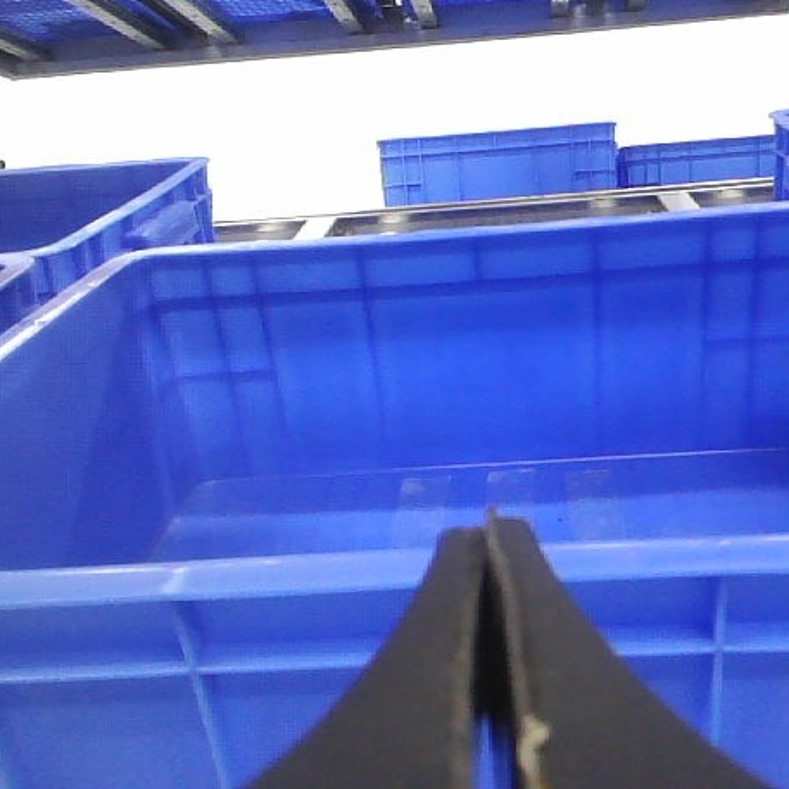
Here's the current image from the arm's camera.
Seen from the wrist camera, the box at pixel <492, 394> is offset from the fingertips by 0.9 centimeters right.
Measured along the approach axis, the fingertips are short of the box at pixel <492, 394> by 39.6 centimeters.
